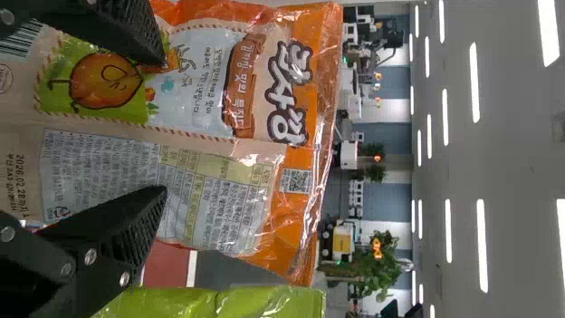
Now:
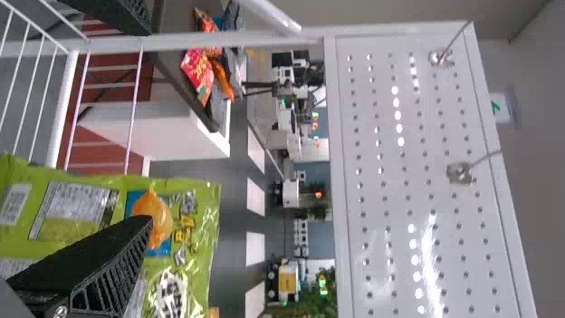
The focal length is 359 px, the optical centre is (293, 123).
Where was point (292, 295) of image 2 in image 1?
[345, 256]
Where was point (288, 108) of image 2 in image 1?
[350, 67]
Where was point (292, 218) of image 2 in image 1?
[348, 179]
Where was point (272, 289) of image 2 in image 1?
[326, 248]
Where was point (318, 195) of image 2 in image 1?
[377, 158]
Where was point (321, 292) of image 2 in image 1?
[375, 255]
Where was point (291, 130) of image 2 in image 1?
[352, 91]
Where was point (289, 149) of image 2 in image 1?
[349, 109]
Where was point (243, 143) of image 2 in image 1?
hidden
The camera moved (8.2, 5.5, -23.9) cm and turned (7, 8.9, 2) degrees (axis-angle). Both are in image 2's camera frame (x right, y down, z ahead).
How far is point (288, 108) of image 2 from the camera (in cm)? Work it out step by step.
In image 1: (350, 67)
Lens distortion: small
With the camera's turn undone = (350, 67) rotated by (-7, -8.9, -2) degrees = (292, 111)
Disparity in x = 292 - 288 = 4 px, too small to triangulate
Depth ≈ 765.1 cm
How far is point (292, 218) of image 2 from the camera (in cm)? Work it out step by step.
In image 1: (348, 179)
Lens distortion: small
With the camera's turn undone = (348, 179) rotated by (-7, -8.9, -2) degrees = (295, 223)
Disparity in y = 223 - 218 = 5 px, too small to triangulate
Depth ≈ 807.7 cm
